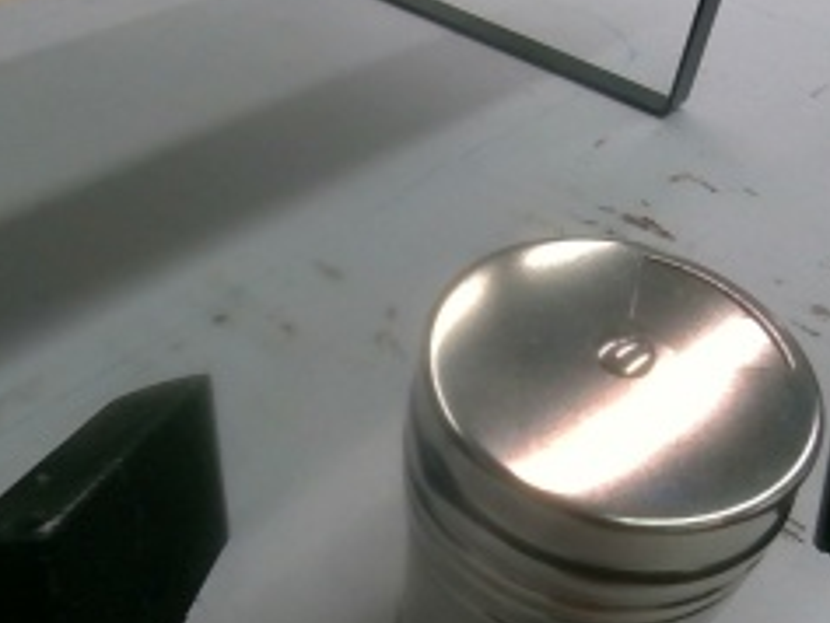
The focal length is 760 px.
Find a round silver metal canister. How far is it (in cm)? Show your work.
Pixel: (611, 442)
Edges: (406, 436), (728, 590)
Size in the image = sqrt((728 - 406)^2 + (590 - 436)^2) = 357 px
Physical size: about 3.4 cm
Depth = focal length * physical size / size in the image = 760 * 3.4 / 357 = 7.2 cm
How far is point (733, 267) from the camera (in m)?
0.22
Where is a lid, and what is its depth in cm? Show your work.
Pixel: (621, 390)
Edges: (431, 323), (813, 451)
Size in the image = sqrt((813 - 431)^2 + (451 - 323)^2) = 403 px
Physical size: about 3.8 cm
Depth = focal length * physical size / size in the image = 760 * 3.8 / 403 = 7.2 cm
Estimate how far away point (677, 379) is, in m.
0.07
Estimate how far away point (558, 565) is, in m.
0.07
